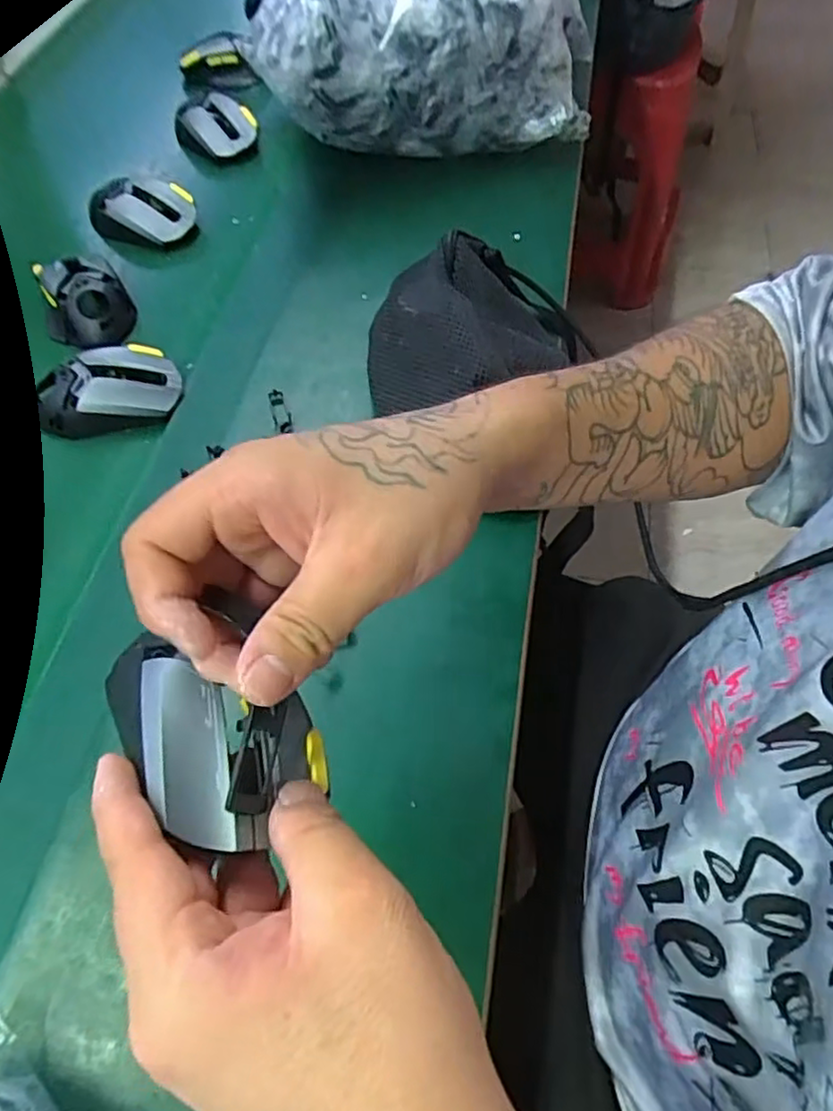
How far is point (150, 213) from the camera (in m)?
0.616
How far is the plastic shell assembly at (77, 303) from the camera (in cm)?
57.3
